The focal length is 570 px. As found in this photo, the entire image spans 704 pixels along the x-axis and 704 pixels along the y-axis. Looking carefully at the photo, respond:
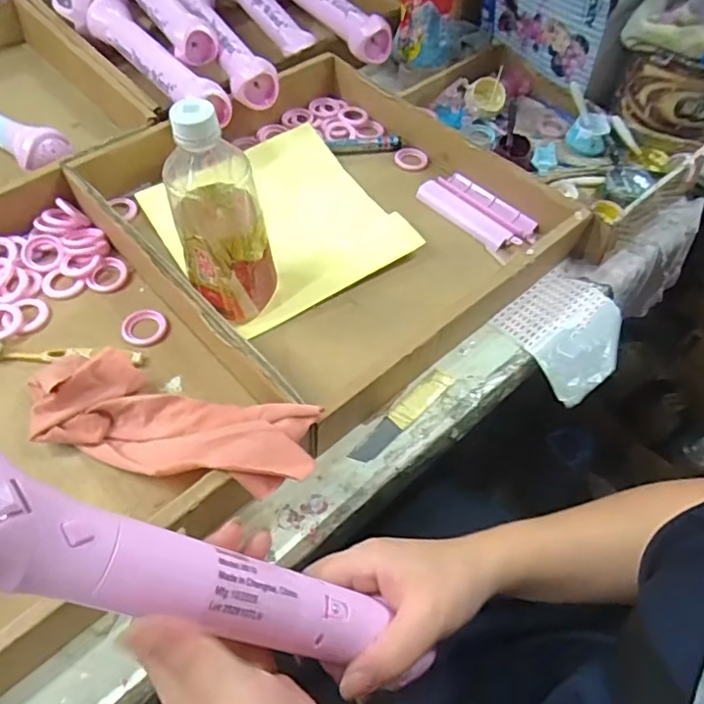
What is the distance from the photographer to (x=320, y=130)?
26.63 inches

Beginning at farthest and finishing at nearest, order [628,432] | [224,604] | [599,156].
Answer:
[628,432]
[599,156]
[224,604]

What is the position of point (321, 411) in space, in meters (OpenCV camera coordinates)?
(-0.021, 0.040, 0.387)

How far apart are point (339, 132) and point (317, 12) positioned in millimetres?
179

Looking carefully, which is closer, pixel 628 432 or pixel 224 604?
pixel 224 604

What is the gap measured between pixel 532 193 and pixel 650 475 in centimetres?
68.4

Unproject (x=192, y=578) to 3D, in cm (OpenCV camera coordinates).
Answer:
(-6.9, 9.8, 24.8)

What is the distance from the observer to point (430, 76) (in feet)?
2.228

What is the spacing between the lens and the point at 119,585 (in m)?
0.231

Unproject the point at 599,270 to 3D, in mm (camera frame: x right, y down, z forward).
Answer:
(246, -81, 568)

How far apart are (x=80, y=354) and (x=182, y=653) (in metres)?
0.315

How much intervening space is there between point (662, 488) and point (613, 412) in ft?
2.148

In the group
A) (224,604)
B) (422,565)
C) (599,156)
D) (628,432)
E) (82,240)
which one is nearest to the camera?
(224,604)

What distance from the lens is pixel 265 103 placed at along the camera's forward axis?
60.9cm

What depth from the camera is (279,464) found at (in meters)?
0.371

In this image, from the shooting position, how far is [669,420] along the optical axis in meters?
0.970

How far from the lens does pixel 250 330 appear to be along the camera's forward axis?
0.501m

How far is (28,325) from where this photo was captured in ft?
1.628

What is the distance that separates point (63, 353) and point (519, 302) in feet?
1.339

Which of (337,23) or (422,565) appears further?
(337,23)

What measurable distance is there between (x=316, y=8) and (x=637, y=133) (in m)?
0.418

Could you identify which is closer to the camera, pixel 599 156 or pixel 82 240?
pixel 82 240

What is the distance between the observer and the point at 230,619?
0.257 meters
